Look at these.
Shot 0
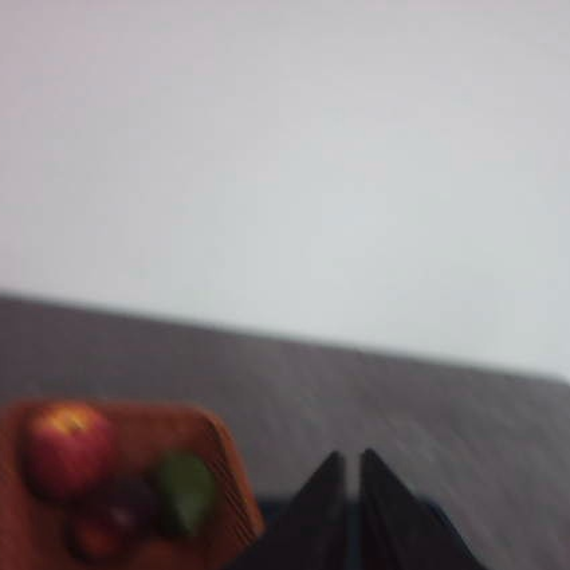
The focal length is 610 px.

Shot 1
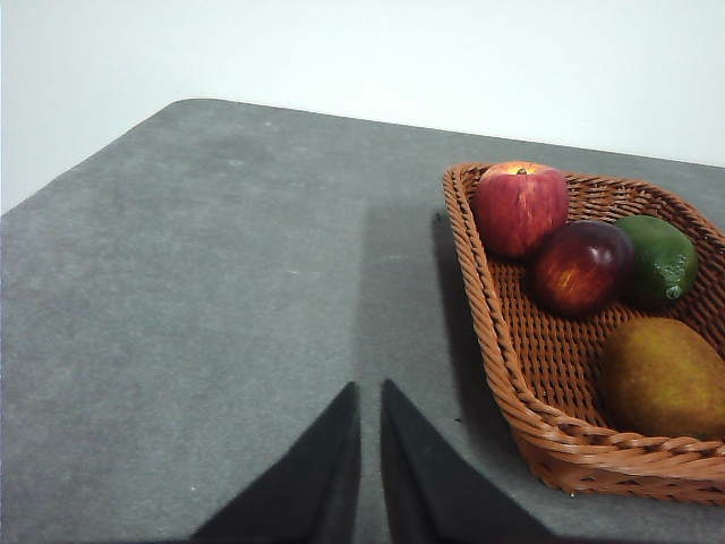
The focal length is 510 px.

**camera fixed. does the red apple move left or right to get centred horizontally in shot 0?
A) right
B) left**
A) right

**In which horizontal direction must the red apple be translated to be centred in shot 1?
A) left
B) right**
A) left

